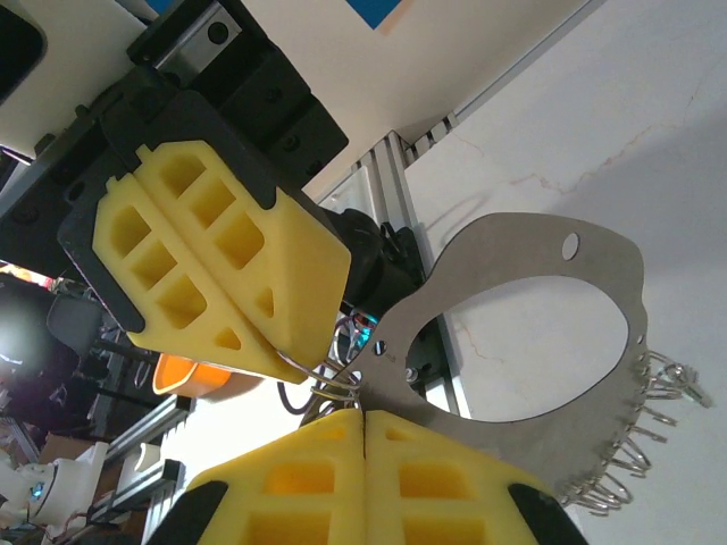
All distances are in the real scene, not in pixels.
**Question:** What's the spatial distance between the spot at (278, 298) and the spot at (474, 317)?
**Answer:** 13.3 inches

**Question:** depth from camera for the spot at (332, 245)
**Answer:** 4.5 inches

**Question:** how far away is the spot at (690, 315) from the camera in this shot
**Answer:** 11.3 inches

